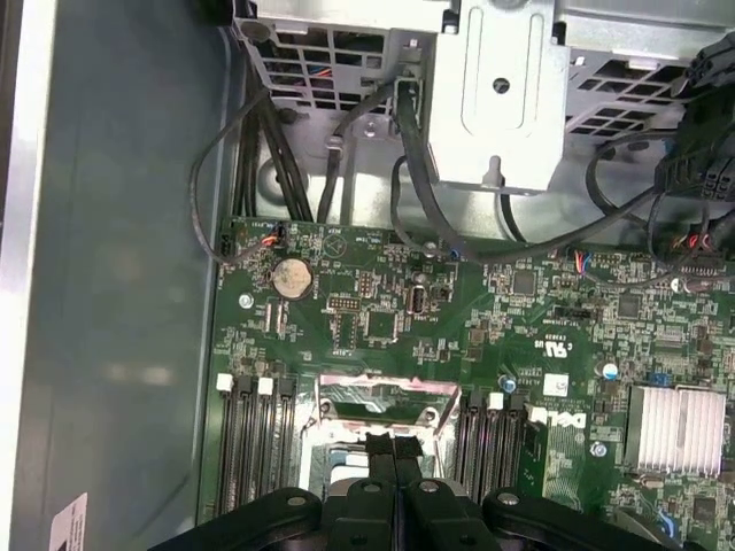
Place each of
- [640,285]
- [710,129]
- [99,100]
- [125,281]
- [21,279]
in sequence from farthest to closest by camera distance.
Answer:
1. [640,285]
2. [710,129]
3. [125,281]
4. [99,100]
5. [21,279]

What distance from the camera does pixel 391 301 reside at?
24.4 cm

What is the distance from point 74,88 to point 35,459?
95mm

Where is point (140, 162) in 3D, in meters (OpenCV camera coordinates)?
(-0.077, -0.041, 0.154)

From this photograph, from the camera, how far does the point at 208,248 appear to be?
0.687ft

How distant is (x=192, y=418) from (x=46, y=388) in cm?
12.3

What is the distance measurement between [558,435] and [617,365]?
0.050 meters

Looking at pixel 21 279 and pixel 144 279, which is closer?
pixel 21 279

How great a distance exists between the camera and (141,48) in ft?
0.484

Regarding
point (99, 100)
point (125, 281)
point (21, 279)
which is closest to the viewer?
point (21, 279)

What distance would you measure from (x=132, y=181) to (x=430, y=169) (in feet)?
0.337

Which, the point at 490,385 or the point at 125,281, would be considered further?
the point at 490,385

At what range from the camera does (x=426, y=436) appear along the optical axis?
239 millimetres

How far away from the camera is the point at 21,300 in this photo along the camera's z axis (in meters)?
0.097

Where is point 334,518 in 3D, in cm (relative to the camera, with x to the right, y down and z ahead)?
(-0.8, 5.5, 10.4)

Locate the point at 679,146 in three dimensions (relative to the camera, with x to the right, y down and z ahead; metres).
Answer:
(0.133, -0.058, 0.192)

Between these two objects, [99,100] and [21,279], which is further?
[99,100]

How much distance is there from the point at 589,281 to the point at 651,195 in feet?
0.172

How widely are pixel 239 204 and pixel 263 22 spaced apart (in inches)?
4.23

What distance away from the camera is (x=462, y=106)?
0.528ft

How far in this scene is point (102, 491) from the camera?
0.493ft

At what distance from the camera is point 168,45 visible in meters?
0.166

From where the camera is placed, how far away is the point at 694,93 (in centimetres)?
18.7
